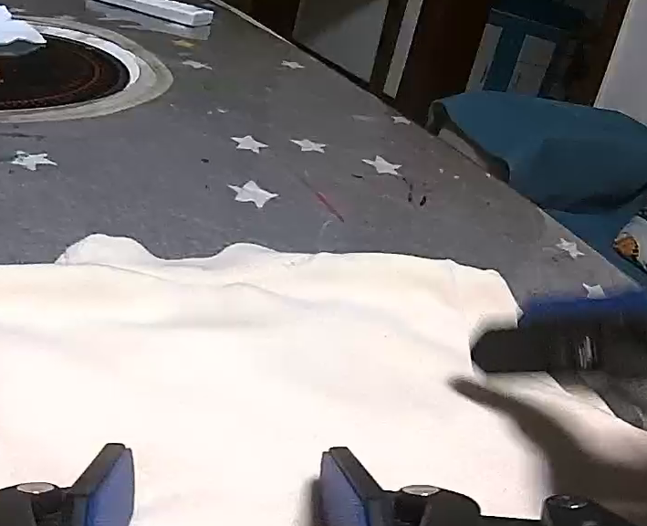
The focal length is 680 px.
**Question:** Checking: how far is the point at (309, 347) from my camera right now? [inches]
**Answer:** 8.8 in

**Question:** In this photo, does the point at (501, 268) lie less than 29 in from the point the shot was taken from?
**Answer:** yes

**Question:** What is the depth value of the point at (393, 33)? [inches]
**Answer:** 105.2 in

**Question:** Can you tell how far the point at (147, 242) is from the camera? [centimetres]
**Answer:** 29.7 cm

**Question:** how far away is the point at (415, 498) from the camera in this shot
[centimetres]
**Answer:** 10.5 cm

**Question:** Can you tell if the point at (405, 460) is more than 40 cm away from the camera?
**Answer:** no

